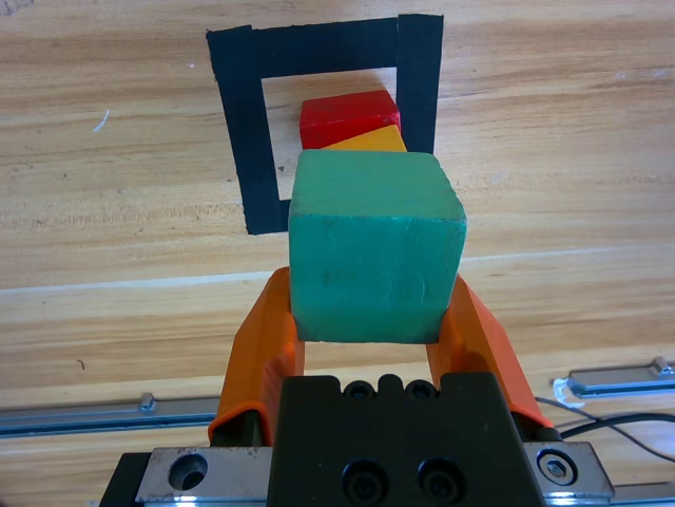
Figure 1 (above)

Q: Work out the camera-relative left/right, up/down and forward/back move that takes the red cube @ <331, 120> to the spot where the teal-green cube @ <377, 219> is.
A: 0.012 metres to the right / 0.045 metres down / 0.066 metres back
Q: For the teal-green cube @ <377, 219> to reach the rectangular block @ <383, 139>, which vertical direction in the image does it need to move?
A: up
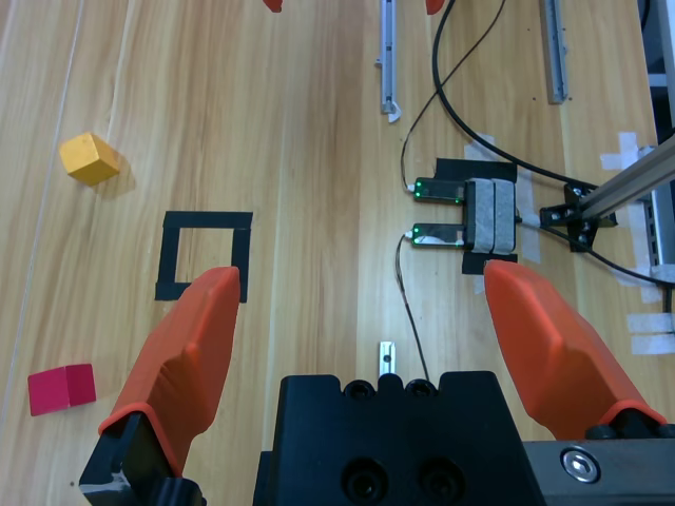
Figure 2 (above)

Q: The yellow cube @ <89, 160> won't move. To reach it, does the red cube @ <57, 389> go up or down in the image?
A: up
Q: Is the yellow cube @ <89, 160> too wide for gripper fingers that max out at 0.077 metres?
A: no
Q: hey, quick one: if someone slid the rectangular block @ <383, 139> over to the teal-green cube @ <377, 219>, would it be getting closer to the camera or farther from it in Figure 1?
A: closer
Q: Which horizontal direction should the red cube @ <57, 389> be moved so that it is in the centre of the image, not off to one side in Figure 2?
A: right
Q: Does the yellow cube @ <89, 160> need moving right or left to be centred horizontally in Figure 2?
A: right
